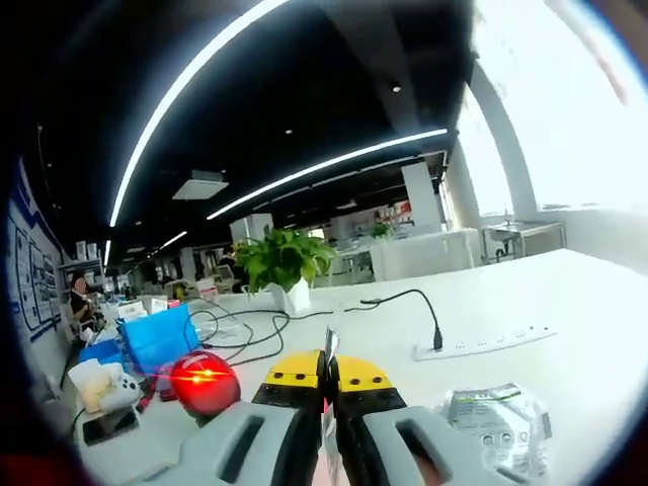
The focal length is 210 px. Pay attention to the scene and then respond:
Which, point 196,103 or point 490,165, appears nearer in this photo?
point 196,103

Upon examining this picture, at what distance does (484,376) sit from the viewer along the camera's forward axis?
215 millimetres

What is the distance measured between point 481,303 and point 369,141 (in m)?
3.654

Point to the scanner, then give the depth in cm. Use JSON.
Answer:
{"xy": [205, 383], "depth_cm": 17.1}

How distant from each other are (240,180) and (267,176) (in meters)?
0.568

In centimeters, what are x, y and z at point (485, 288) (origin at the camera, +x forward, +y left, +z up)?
(52.5, -44.7, -11.4)

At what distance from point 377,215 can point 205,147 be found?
4065mm

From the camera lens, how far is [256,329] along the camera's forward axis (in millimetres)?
630

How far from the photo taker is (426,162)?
15.287 ft

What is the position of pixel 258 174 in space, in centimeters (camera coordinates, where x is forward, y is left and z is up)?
(380.9, 150.9, 146.8)

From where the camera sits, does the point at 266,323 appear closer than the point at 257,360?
No

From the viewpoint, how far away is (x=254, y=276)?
2.155ft

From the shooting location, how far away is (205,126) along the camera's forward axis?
2015 millimetres

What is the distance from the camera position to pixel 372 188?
527.8 centimetres

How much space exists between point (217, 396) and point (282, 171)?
13.908 ft

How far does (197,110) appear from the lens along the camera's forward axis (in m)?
1.702

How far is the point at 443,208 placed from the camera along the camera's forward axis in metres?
5.170

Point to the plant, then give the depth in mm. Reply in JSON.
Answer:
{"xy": [284, 263], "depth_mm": 692}

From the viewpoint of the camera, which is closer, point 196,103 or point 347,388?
point 347,388
